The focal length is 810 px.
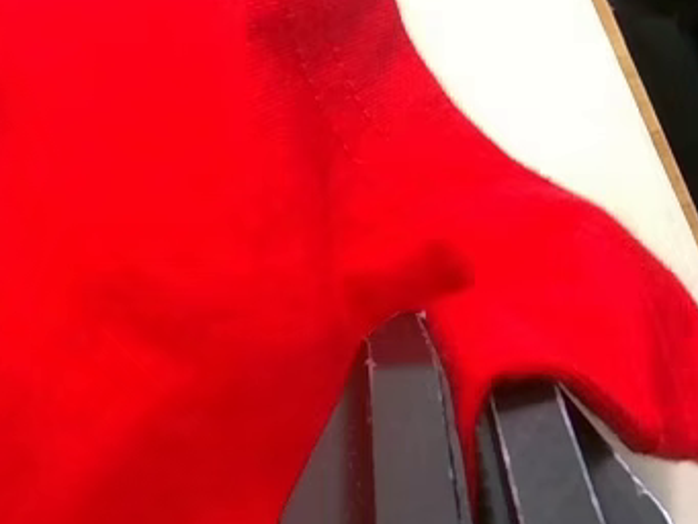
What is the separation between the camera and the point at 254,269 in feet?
0.352

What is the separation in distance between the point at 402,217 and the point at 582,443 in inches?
1.72

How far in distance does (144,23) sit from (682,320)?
83 millimetres

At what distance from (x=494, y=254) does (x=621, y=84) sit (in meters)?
0.059

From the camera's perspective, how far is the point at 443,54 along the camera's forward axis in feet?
0.414

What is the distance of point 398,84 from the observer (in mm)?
113

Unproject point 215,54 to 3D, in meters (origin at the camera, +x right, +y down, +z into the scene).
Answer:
(-0.018, -0.029, 0.112)

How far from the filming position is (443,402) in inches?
2.76

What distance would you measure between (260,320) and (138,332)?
17 millimetres

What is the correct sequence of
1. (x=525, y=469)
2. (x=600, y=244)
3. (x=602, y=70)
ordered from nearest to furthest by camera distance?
(x=525, y=469) → (x=600, y=244) → (x=602, y=70)

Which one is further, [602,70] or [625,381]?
[602,70]

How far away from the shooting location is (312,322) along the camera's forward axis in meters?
0.105

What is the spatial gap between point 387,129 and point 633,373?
4.8 cm

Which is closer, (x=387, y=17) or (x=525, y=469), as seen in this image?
(x=525, y=469)

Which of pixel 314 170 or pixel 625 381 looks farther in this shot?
pixel 314 170

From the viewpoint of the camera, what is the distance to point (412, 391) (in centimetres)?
7.0

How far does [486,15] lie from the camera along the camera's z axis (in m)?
0.132

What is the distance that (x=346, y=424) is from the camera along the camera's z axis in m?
0.069

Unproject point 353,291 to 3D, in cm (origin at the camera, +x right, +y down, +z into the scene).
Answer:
(0.0, 0.4, 10.4)

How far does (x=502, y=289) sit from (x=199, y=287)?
0.136ft

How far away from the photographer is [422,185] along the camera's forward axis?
0.344 feet

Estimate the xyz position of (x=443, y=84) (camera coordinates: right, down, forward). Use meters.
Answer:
(0.013, -0.025, 0.115)

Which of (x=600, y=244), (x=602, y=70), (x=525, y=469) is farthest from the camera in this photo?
(x=602, y=70)
